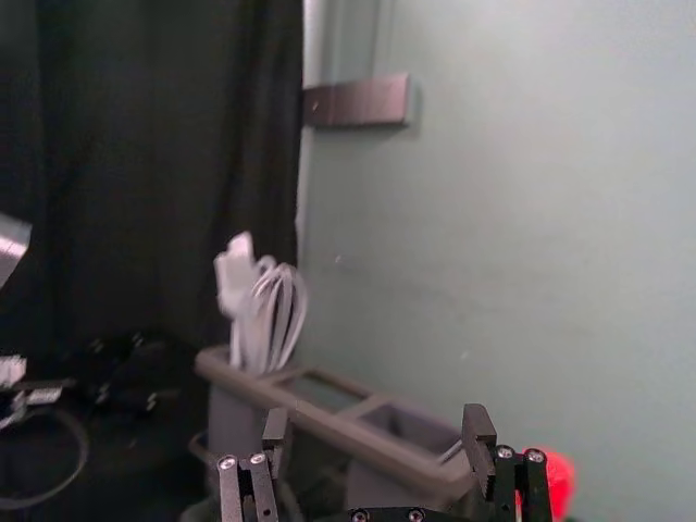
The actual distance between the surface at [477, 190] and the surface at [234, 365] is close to 579 millimetres.
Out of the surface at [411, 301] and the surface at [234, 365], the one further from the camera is the surface at [411, 301].
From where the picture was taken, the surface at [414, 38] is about 824 millimetres away.
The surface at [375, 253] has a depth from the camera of 904 millimetres.
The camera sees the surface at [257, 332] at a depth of 357 millimetres.
